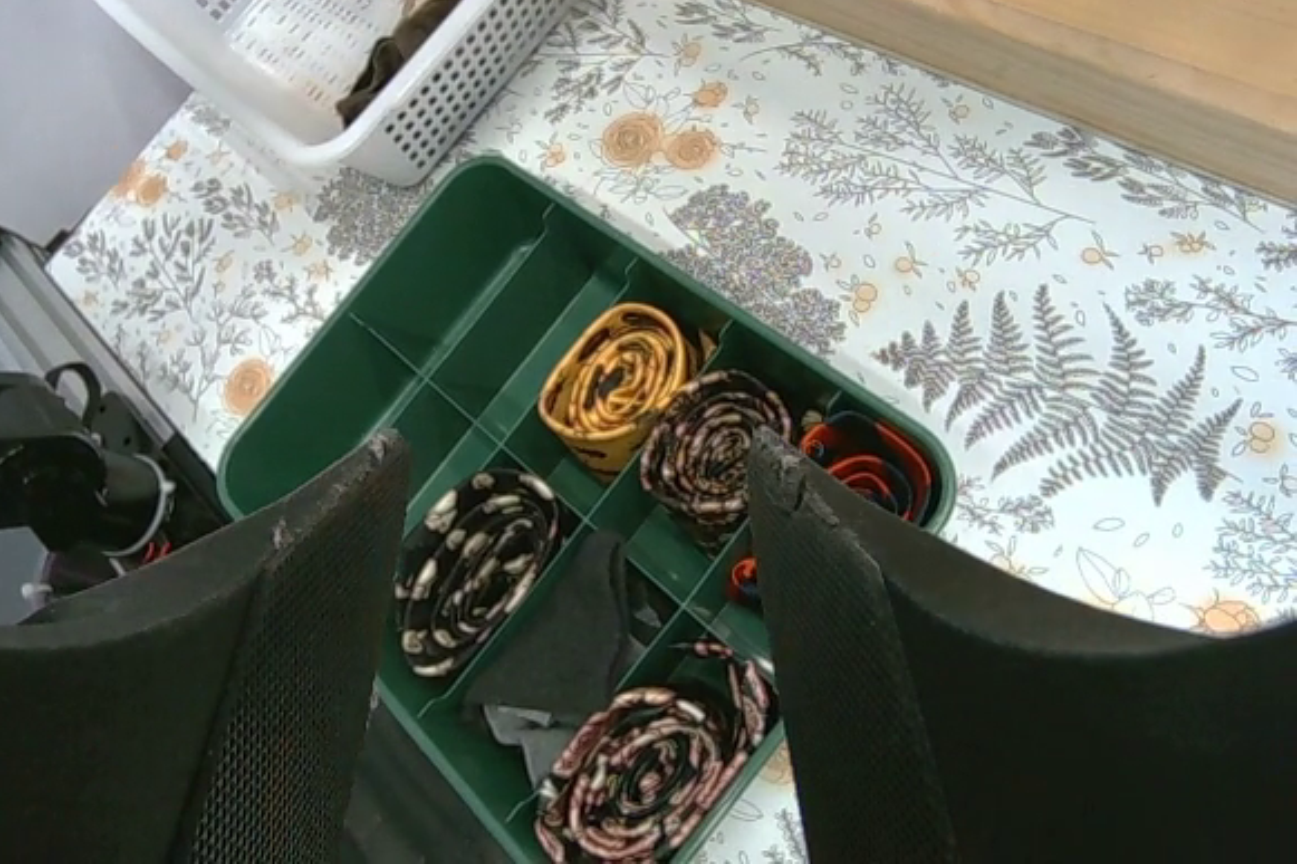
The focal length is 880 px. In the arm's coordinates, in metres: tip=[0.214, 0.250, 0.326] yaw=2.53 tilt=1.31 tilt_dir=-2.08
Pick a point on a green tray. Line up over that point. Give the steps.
Green tray: at (315, 396)
Spot straight below the gripper: (815, 627)
Error right in the picture: about -0.254 m
Error up in the picture: about 0.126 m
Picture right, in the arm's axes = (cos(yaw), sin(yaw)) = (cos(2.53), sin(2.53)) = (-0.819, 0.574)
Picture up, in the arm's axes = (-sin(yaw), cos(yaw)) = (-0.574, -0.819)
Move = error right * picture right + error up * picture up = -0.254 * (-0.819, 0.574) + 0.126 * (-0.574, -0.819) = (0.136, -0.249) m
New position = tip + move = (0.214, 0.250) + (0.136, -0.249) = (0.350, 0.001) m
Distance to move = sqrt(0.136^2 + (-0.249)^2) = 0.284 m
Lined up to begin with (within 0.02 m)? 0.284 >= 0.02, so no
